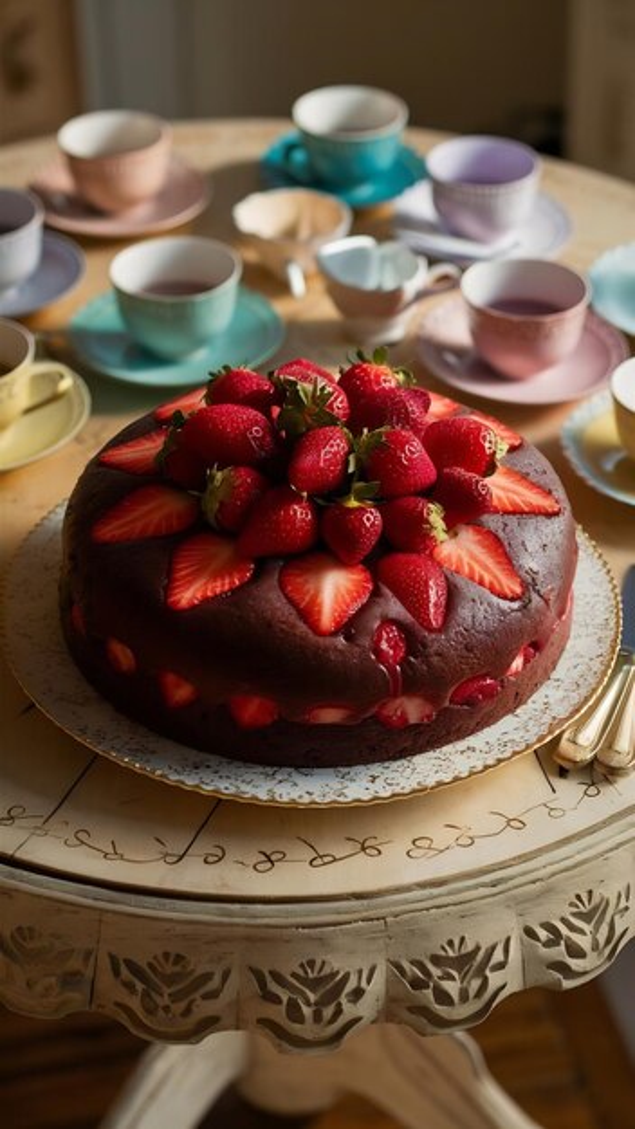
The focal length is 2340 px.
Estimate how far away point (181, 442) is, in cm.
130.8
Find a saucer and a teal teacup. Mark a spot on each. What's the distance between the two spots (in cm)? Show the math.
Saucer: at (190, 370), depth ≈ 158.0 cm
Teal teacup: at (175, 293), depth ≈ 160.4 cm
Offset in the image plane ≈ 5.6 cm
Depth offset = 160.4 − 158.0 = 2.4 cm
Total distance = √(offset in the image plane² + depth offset²) = √(5.6² + 2.4²) = 6.1 cm
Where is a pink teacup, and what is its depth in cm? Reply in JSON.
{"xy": [524, 312], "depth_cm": 157.7}
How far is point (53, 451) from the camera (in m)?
1.500
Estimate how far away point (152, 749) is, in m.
1.289
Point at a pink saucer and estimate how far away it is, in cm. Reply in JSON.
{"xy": [491, 386], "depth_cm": 156.2}
